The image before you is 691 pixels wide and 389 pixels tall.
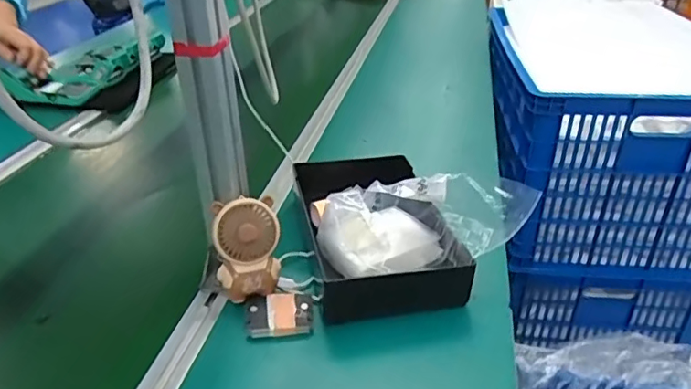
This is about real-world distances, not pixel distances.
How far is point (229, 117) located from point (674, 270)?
100.3 centimetres

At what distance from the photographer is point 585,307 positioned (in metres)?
1.21

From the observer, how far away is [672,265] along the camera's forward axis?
44.23 inches

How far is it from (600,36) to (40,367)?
4.486 ft

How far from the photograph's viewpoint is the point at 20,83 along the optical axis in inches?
39.34

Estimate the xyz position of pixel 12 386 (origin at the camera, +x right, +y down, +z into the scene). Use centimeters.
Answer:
(-37.8, 21.8, 61.5)

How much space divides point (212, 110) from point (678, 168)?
35.41 inches

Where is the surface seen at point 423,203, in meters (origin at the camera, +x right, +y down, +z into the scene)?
(0.093, 0.010, 0.646)

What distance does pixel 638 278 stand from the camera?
1128 mm

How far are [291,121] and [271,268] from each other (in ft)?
4.90

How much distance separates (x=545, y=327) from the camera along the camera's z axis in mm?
1241

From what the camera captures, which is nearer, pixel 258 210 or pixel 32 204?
pixel 258 210

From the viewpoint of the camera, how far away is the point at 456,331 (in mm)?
580

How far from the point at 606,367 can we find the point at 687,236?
0.54 metres

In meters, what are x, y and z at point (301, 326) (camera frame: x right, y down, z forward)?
(-0.045, 0.133, 0.546)

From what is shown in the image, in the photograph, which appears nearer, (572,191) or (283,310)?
(283,310)

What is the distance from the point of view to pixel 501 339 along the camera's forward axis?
1.873 feet

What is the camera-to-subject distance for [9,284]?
0.64 metres

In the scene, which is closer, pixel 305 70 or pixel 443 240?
pixel 443 240

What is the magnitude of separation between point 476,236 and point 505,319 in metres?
0.10

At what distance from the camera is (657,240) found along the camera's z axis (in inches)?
43.52

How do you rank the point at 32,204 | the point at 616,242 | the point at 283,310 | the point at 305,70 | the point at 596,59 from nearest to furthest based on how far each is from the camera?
1. the point at 283,310
2. the point at 32,204
3. the point at 616,242
4. the point at 596,59
5. the point at 305,70

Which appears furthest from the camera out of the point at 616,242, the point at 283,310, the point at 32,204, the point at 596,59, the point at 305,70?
the point at 305,70
